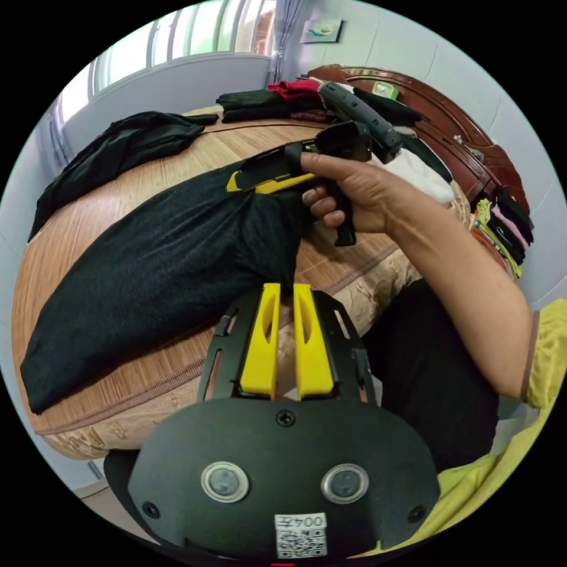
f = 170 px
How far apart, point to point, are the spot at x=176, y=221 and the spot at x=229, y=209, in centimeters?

Around 9.8 cm.

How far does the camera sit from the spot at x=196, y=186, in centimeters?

That's 28.0 cm.

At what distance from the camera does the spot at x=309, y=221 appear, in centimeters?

28.2 cm from the camera.

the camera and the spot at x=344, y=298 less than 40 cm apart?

Yes.

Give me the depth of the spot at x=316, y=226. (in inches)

Estimated at 12.7 in.

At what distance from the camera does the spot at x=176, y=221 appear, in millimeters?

240 mm, roughly.

